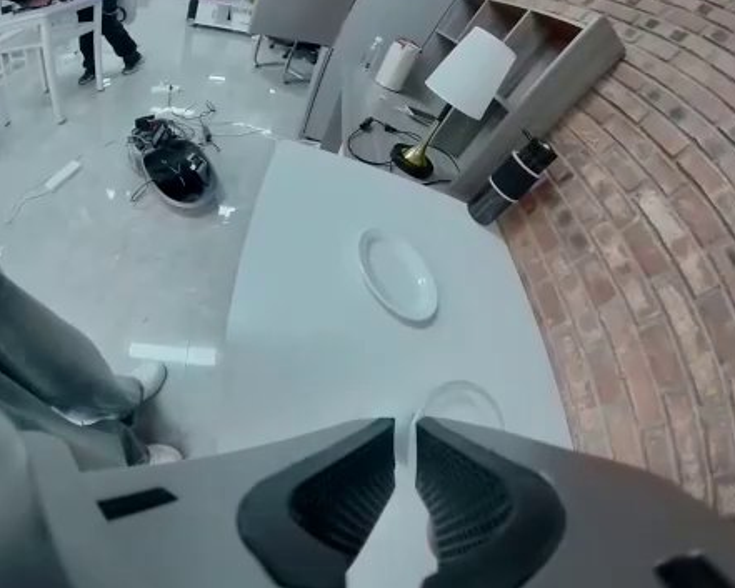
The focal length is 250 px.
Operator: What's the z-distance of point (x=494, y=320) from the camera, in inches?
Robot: 17.4 in, roughly.
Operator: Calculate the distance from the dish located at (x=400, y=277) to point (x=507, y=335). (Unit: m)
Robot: About 0.244 m.
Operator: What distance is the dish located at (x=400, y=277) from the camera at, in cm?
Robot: 39.8 cm or so.
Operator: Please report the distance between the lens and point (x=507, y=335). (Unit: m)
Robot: It's 0.435 m away.
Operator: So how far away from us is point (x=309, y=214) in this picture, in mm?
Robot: Maybe 388 mm.
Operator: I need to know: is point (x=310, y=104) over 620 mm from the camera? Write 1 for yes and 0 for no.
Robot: 1
